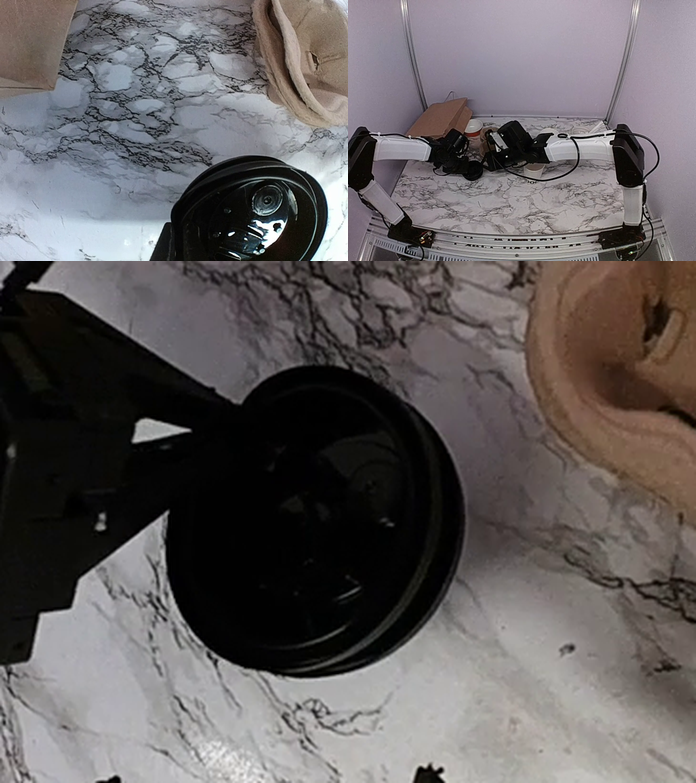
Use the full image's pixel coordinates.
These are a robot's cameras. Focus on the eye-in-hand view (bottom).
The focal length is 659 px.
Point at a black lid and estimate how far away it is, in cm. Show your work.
Position in the image: (311, 517)
Endpoints: (234, 664), (405, 404)
Size in the image = sqrt((405 - 234)^2 + (664 - 404)^2) = 311 px
True size: about 8.6 cm
Depth = focal length * true size / size in the image = 659 * 8.6 / 311 = 18.2 cm
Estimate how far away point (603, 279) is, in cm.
15.3
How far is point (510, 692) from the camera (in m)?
0.18
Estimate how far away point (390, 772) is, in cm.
19.5
